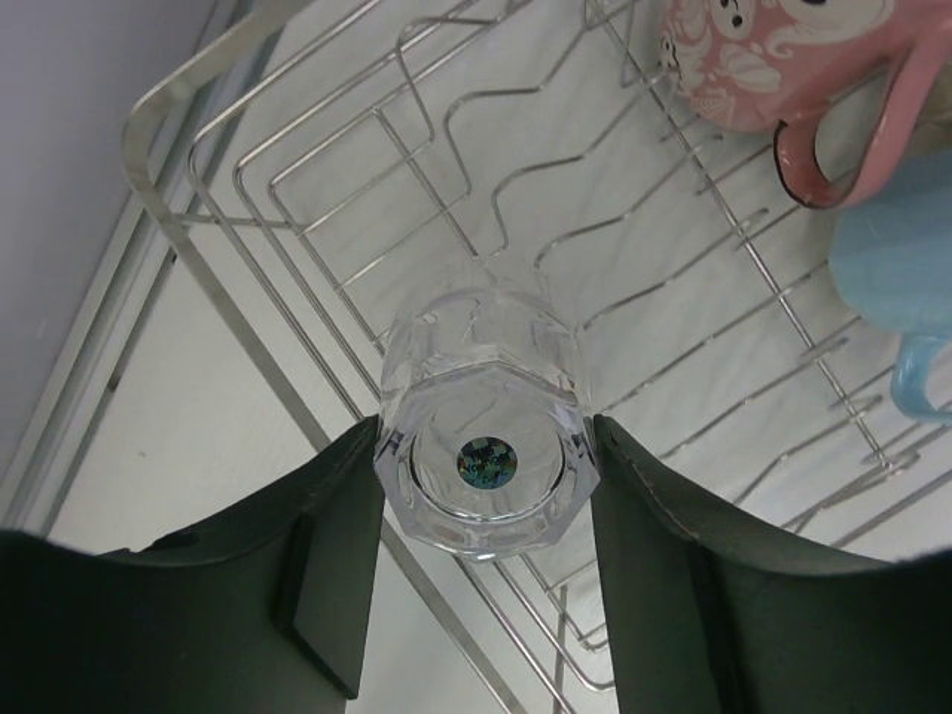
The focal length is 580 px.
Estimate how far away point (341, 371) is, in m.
0.300
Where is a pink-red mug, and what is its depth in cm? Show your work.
Pixel: (762, 66)
Edges: (690, 104), (922, 104)
Size in the image = 922 − 690 = 232 px
Actual size ≈ 8.9 cm
Depth = focal length × actual size ÷ size in the image = 580 × 8.9 ÷ 232 = 22.2 cm
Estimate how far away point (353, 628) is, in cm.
10.8
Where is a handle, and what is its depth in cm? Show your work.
Pixel: (920, 348)
Edges: (921, 335), (921, 420)
Size in the image = 420 − 335 = 85 px
Actual size ≈ 3.6 cm
Depth = focal length × actual size ÷ size in the image = 580 × 3.6 ÷ 85 = 24.6 cm
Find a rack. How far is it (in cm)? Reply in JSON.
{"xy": [427, 152], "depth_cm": 29.1}
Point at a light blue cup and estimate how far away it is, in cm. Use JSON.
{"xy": [890, 256], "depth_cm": 22.8}
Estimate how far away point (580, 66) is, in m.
0.285
